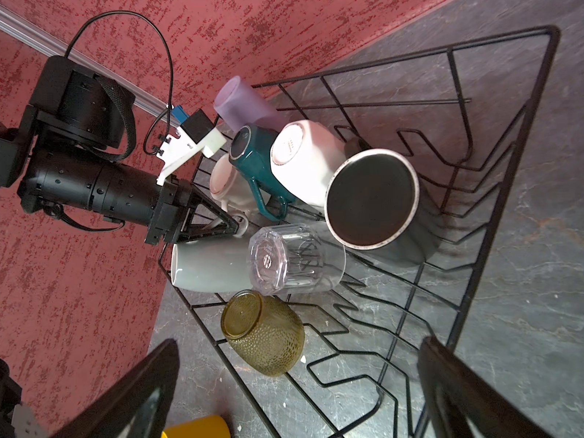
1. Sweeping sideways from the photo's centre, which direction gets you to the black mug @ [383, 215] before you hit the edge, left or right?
right
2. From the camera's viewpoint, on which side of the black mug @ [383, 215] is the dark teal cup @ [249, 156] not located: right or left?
right
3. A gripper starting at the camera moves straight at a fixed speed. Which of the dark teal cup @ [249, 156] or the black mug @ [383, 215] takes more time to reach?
the dark teal cup
